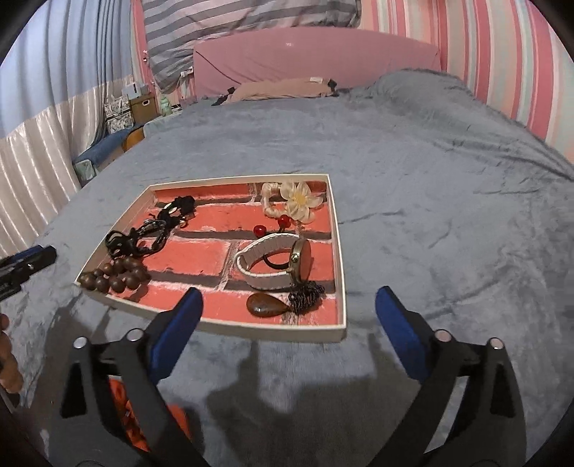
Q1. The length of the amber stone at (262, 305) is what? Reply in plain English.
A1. The longest side of the amber stone at (262, 305) is approximately 3.7 cm.

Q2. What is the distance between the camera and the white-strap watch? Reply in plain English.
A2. Measured from the camera, the white-strap watch is 19.9 cm away.

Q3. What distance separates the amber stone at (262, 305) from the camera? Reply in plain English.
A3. Measured from the camera, the amber stone at (262, 305) is 19.7 cm away.

